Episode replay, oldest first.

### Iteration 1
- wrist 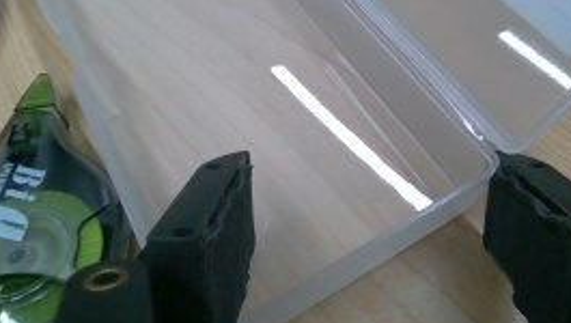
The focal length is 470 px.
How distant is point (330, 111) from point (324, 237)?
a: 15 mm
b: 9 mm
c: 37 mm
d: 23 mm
c: 37 mm
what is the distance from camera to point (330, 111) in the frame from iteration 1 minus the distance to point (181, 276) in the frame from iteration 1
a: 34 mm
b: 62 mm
b: 62 mm
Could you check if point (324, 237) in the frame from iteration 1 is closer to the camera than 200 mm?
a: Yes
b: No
a: Yes

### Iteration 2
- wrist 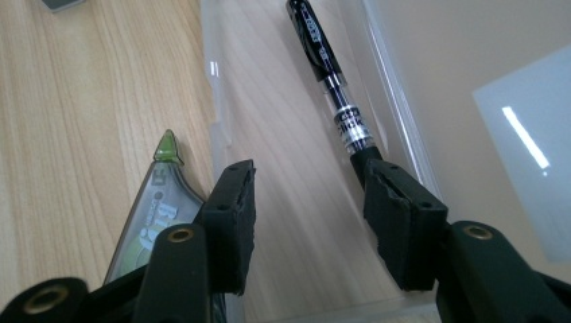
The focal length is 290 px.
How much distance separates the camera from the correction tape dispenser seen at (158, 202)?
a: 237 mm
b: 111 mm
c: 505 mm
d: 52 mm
b: 111 mm
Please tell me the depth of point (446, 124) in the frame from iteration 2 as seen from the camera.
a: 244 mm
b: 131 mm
b: 131 mm
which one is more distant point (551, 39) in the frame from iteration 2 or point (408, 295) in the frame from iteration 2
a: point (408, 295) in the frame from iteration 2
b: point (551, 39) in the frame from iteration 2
b: point (551, 39) in the frame from iteration 2
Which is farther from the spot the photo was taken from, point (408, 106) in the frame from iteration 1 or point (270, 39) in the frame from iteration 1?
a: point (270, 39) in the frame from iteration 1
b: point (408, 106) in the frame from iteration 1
a: point (270, 39) in the frame from iteration 1
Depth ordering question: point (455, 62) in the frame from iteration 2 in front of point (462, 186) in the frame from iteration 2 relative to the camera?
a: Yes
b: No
b: No
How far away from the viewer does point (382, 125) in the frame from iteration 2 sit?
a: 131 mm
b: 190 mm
a: 131 mm
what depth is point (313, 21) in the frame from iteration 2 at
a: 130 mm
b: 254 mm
a: 130 mm
